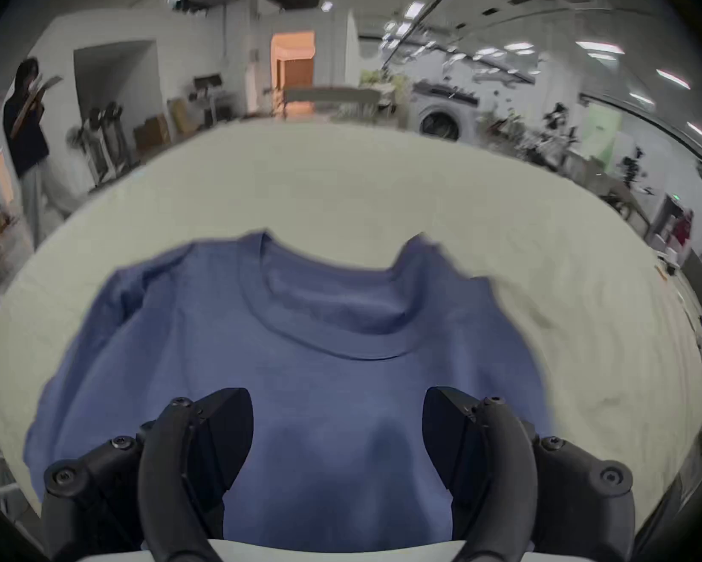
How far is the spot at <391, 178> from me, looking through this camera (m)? 0.398 metres
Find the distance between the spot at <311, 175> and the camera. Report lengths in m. 0.374 metres
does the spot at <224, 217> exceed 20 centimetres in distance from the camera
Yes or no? Yes
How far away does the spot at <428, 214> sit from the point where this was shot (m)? 0.312 metres
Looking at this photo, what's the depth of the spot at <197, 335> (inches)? 6.2 inches
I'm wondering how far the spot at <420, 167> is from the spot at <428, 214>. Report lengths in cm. 22.3 centimetres
